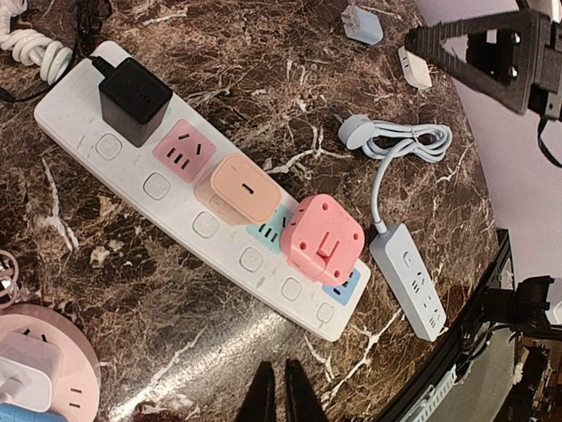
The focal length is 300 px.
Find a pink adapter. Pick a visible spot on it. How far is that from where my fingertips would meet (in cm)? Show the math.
Where the fingertips would meet: pixel (280, 371), depth: about 9.2 cm
Pink adapter: pixel (322, 239), depth: about 22.5 cm
Forward = object depth - fingertip depth = 22.5 - 9.2 = 13.3 cm
Right of the fingertips: about 3.5 cm
Down from the fingertips: about -3.3 cm
Straight-line distance = sqrt(forward^2 + right^2 + down^2) = sqrt(13.3^2 + 3.5^2 + (-3.3)^2) = 14.1 cm
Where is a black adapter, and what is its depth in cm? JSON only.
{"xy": [135, 98], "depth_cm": 13.5}
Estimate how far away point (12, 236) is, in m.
0.157
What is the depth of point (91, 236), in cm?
18.7
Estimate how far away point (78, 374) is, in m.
0.148
